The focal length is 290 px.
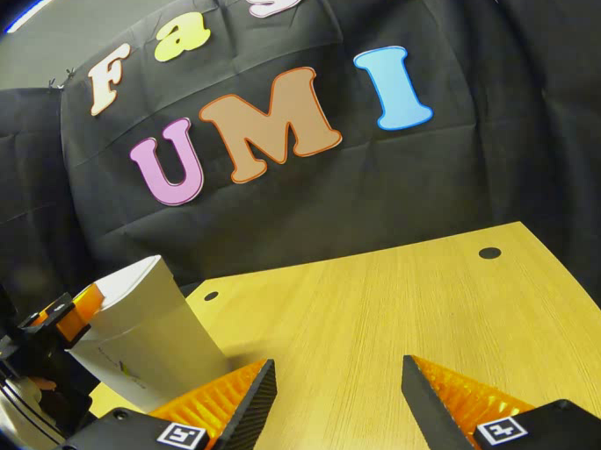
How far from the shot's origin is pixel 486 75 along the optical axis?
63.2 centimetres

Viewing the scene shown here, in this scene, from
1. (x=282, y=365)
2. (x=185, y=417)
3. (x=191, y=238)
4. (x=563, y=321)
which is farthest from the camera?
(x=191, y=238)

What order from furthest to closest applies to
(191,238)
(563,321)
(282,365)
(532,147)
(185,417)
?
(191,238), (532,147), (282,365), (563,321), (185,417)

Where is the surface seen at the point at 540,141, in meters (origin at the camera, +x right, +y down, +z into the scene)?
(0.734, -0.340, 0.643)

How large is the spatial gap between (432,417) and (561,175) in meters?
1.020

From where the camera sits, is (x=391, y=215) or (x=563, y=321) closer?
(x=563, y=321)

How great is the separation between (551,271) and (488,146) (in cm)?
47.2

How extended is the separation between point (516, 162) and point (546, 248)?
355 millimetres

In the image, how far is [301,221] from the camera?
895 mm

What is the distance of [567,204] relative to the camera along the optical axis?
66.0 centimetres

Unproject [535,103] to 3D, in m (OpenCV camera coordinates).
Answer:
(0.713, -0.486, 0.611)

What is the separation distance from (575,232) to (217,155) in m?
1.239

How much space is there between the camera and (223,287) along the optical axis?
921 mm

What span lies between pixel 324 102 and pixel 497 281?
27.00 inches

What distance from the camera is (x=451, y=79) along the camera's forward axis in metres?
0.667

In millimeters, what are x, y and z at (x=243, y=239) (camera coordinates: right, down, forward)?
(-189, 52, 956)

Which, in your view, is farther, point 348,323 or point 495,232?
point 495,232

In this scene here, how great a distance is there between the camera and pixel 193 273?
1.038m

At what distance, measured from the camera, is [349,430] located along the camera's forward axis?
0.273 metres

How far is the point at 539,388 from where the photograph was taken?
0.674 feet

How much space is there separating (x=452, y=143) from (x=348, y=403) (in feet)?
2.556

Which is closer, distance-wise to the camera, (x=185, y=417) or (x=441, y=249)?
(x=185, y=417)

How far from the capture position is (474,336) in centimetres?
35.4
